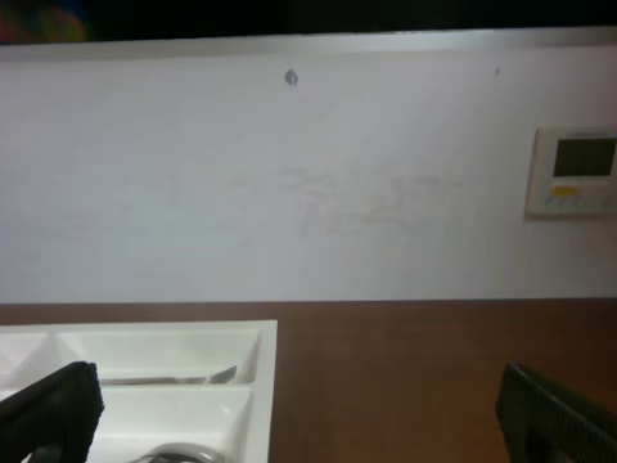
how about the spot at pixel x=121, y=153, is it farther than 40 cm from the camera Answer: Yes.
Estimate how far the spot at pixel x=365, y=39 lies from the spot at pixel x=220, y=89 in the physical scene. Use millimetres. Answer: 209 mm.
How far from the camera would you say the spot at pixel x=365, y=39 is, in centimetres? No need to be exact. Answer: 56 cm.
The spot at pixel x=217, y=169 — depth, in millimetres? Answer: 607 mm.
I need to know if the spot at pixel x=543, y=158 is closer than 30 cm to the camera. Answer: No.
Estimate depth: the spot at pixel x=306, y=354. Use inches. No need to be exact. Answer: 21 in.
